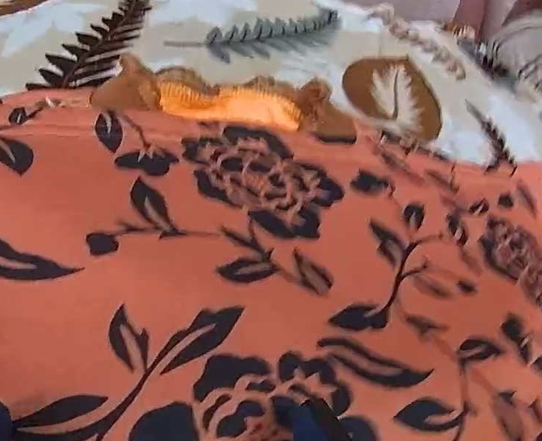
In this picture, how far from the camera is the point at (176, 44)? Tell me briefly. 0.323 metres.
What's the depth of the point at (481, 213) in this frame? Tell me briefly. Somewhere near 0.268 metres.
What's the distance between the orange cloth at pixel (77, 295) and the point at (176, 44)? Answer in a sentence. My estimate is 0.248 metres.
For this image, is the orange cloth at pixel (77, 295) less than 0.1 metres away from the camera? no
What's the z-distance of the point at (498, 191) from the camera? Answer in a sentence. I'd estimate 0.296 metres.
